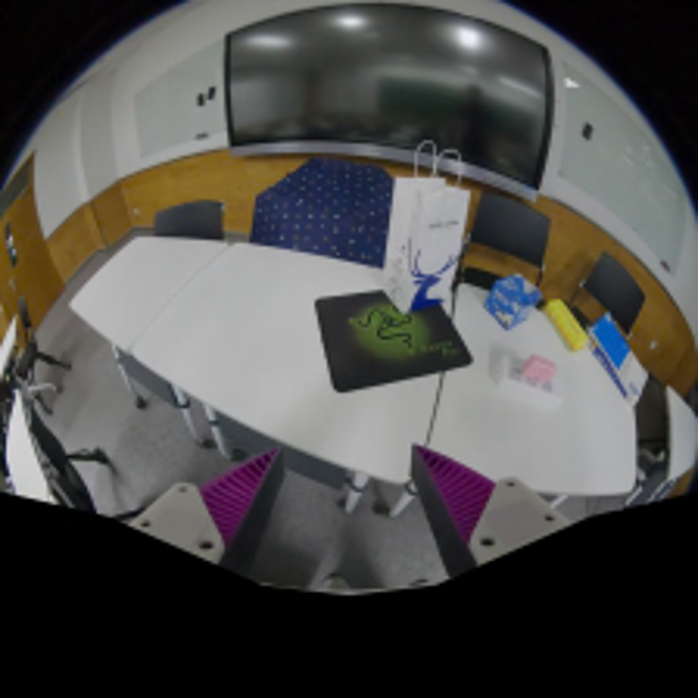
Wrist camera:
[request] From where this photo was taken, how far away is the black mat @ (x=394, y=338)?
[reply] 56.3 cm
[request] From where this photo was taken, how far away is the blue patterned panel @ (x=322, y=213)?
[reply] 103.8 cm
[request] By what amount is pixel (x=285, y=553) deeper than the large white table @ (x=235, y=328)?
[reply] 29.4 cm
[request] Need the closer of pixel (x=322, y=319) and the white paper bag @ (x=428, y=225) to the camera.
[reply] The white paper bag @ (x=428, y=225)
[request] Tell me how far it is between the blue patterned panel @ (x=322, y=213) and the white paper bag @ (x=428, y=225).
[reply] 73.1 cm
